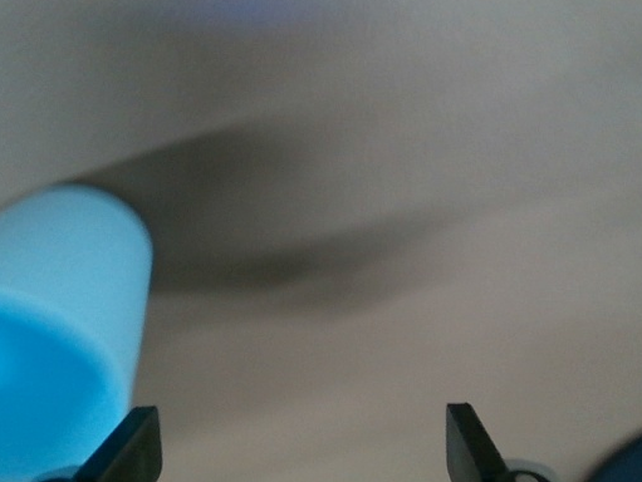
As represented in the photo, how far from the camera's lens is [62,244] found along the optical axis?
6.38 inches

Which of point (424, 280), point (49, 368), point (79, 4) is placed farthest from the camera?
point (424, 280)

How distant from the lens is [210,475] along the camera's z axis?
0.291 meters

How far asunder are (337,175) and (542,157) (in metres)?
0.088

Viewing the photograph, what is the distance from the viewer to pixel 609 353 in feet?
0.876

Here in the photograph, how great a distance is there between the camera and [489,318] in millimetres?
246

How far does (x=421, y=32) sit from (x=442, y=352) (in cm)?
16.0

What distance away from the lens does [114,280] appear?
0.546ft

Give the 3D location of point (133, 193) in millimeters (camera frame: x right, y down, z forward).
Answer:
(-75, -19, 198)

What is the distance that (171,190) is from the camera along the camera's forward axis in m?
0.199

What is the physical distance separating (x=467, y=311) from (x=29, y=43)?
0.216 meters

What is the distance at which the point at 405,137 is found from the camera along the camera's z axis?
19.4cm

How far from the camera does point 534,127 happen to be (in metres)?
0.196

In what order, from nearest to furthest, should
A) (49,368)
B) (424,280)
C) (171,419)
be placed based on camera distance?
(49,368)
(424,280)
(171,419)

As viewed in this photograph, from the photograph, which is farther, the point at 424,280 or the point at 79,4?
the point at 424,280

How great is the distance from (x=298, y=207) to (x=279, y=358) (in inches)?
3.38

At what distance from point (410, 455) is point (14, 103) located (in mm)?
273

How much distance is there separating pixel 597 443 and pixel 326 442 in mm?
179

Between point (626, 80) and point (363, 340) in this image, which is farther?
point (363, 340)

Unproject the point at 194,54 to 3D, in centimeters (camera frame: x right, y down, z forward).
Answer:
(-4.5, -6.7, 17.3)

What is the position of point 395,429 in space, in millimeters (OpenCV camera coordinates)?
(44, 111, 283)

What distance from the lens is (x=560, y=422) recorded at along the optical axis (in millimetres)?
294
